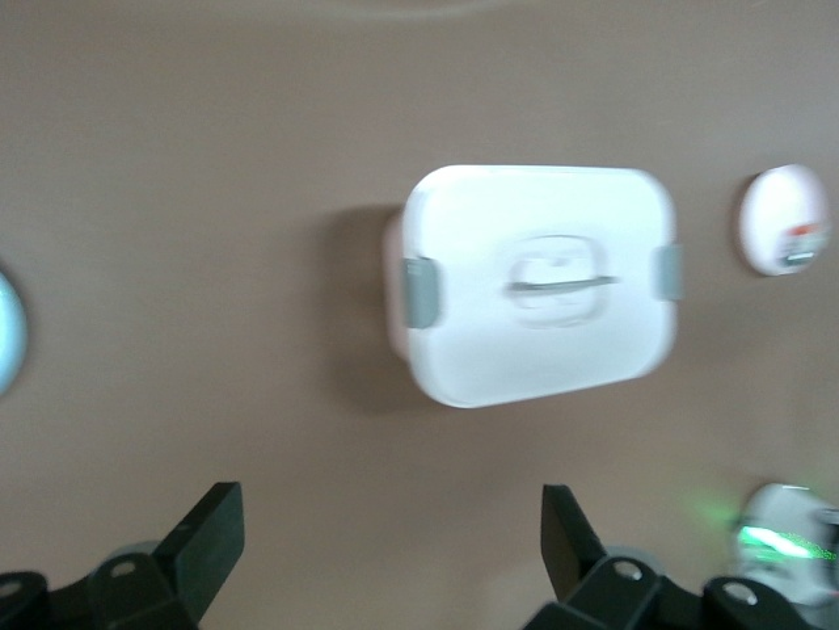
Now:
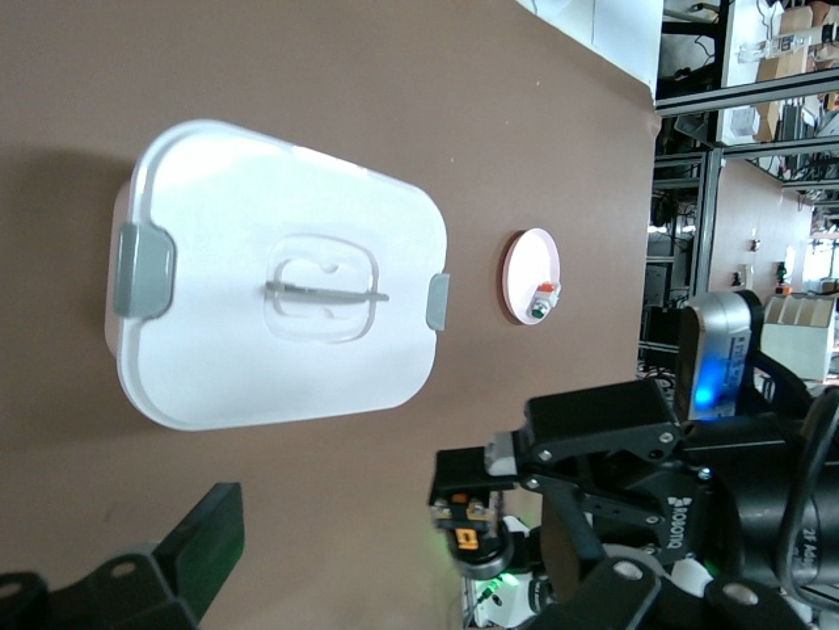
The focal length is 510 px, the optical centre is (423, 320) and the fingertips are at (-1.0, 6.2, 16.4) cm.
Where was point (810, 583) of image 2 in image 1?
out of view
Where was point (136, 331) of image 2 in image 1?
[424, 338]
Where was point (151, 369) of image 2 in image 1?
[438, 365]
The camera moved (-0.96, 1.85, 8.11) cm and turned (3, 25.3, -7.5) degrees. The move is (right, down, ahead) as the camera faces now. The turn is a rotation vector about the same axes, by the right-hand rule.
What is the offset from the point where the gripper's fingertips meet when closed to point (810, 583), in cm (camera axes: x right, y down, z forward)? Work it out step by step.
Same point in image 1: out of view, so can't triangulate
Depth by eye: about 20.7 cm
Right of the camera: about 15.9 cm
Down from the camera: about 10.7 cm
From the fingertips = (right, down, depth) - fingertips = (15.9, 10.7, 20.7) - (-1.0, 6.2, 16.4) = (16.9, 4.5, 4.3) cm
If I closed now, would that point be between the fingertips? no
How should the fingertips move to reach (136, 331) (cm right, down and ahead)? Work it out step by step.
Same point in image 1: (424, 338)
Lens distortion: small
With the camera's turn undone = (424, 338) rotated by (-3, -25.3, 7.5) degrees = (179, 352)
Parallax in x = 179 - 136 = 43 px
Pixels from centre = 179 - 423 = -244 px
Depth = (focal length * move right - pixels from centre * move ahead) / parallax = (510 * (-0.96) - (-244) * 8.11) / 43 = (-489.6 - (-1978.84)) / 43 = 1489.24 / 43 = 34.6 cm
Right of the camera: about -19.6 cm
Down from the camera: about 0.7 cm
From the fingertips = (right, down, depth) - fingertips = (-19.6, 0.7, 34.6) - (-1.0, 6.2, 16.4) = (-18.6, -5.5, 18.2) cm
If I closed now, would that point be between the fingertips? no
